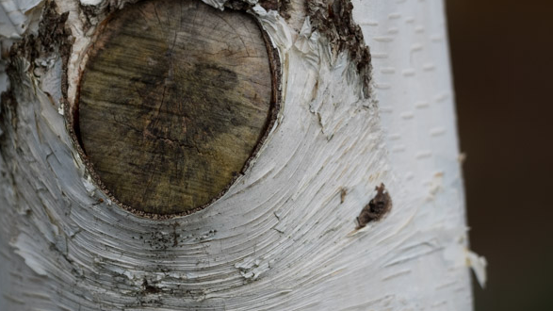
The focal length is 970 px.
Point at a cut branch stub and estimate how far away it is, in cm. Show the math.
Position in the image: (173, 103)
Edges: (132, 210), (213, 8)
Apparent span = √((213 - 132)² + (210 - 8)²) = 218 px
Physical span ≈ 5.8 cm
Distance = focal length × physical span / apparent span = 970 × 5.8 / 218 = 25.8 cm
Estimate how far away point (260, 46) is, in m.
0.260
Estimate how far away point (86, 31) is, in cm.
26.5
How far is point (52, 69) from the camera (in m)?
0.266
